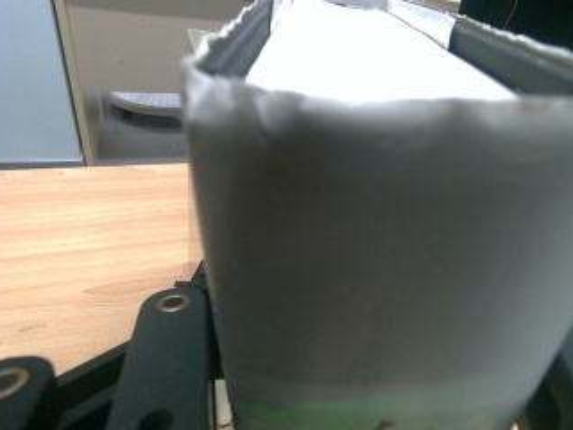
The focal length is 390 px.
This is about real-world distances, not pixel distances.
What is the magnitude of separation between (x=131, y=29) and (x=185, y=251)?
1122mm

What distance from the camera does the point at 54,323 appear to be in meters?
0.251

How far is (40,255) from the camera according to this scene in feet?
0.976

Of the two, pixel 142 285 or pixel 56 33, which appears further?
pixel 56 33

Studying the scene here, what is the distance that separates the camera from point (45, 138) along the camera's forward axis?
1264mm

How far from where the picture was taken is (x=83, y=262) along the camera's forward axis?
29.7cm

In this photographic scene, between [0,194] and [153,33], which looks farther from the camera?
[153,33]

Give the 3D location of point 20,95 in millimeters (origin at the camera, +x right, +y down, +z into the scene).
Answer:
(-778, -349, 1166)

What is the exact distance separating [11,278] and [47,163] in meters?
1.209

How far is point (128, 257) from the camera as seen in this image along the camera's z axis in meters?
0.308

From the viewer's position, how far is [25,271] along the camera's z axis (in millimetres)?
283

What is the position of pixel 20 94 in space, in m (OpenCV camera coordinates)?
(-0.776, -0.354, 1.163)

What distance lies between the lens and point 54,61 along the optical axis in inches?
45.11

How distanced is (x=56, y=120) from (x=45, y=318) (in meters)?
1.195

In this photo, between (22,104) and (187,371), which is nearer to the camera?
(187,371)

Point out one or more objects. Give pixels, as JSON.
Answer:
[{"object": "book", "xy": [423, 223]}]

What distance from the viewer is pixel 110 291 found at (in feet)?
0.913

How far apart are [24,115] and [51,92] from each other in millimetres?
112
